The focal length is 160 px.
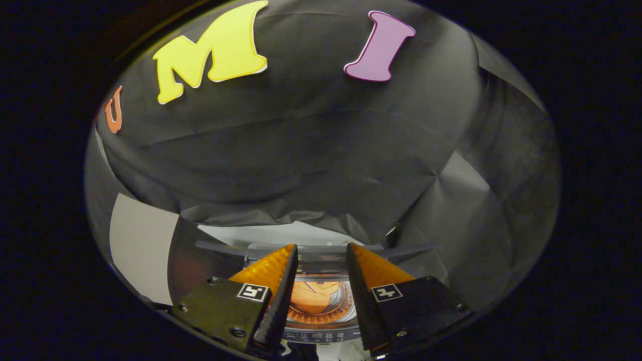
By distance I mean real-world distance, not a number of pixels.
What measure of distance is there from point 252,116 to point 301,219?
818 millimetres

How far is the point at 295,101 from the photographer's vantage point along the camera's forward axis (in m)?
0.27

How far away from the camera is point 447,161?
42.8cm

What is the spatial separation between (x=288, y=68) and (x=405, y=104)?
0.25 m

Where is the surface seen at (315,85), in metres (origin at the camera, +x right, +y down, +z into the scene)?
(-0.018, -0.203, 0.240)

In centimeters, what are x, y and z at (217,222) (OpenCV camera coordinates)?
(-78.2, 32.5, 94.8)

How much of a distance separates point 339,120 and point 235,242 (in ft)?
3.68

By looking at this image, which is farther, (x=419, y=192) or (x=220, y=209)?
(x=220, y=209)

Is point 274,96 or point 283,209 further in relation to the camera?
point 283,209

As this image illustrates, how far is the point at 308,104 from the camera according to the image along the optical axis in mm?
277

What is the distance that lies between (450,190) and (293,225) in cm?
99.3

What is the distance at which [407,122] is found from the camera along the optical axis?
325 mm

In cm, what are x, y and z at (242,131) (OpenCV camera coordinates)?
(-19.1, -13.7, 31.5)

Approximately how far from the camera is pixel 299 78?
22.4 centimetres

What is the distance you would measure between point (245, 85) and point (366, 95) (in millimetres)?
235

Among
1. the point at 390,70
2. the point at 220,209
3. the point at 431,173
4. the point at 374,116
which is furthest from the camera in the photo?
the point at 220,209

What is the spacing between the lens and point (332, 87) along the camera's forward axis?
24.6 centimetres

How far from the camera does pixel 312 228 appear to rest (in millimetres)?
1102

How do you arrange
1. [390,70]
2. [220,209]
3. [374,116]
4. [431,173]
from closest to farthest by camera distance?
[390,70] → [374,116] → [431,173] → [220,209]

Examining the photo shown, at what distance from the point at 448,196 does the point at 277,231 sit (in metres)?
1.04

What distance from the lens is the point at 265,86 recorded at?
22.9 centimetres

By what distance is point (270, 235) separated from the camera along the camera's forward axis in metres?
1.03

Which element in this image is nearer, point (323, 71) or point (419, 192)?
point (323, 71)
